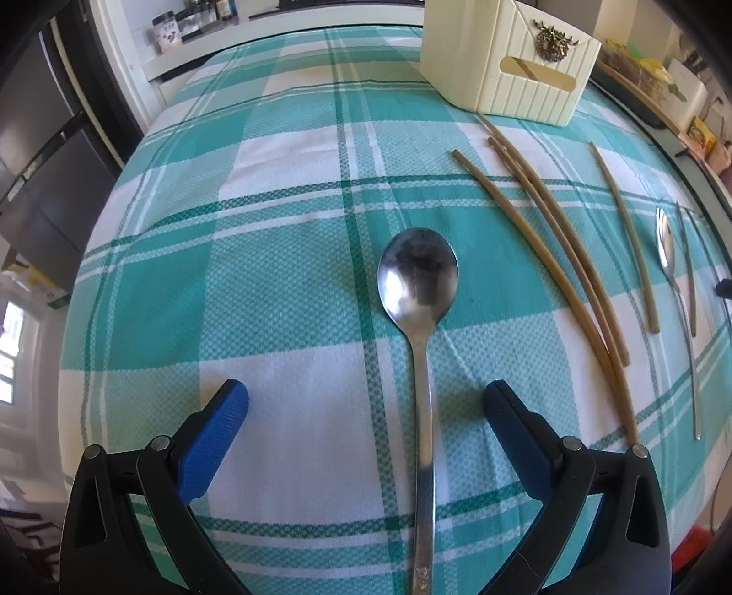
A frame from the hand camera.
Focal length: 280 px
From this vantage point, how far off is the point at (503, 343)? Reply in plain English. 11.9 centimetres or so.
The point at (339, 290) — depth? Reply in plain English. It's 13.0 centimetres away.
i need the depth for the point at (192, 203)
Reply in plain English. I'd say 15.8 centimetres.
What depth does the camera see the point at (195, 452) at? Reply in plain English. 6.5 centimetres or so.
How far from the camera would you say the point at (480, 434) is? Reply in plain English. Close to 10.2 centimetres.
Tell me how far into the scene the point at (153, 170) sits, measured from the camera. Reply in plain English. The camera is 18.1 centimetres from the point at (153, 170).
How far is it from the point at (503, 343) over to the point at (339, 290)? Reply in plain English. About 8.1 centimetres.
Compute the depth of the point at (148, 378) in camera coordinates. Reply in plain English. Close to 11.1 centimetres.
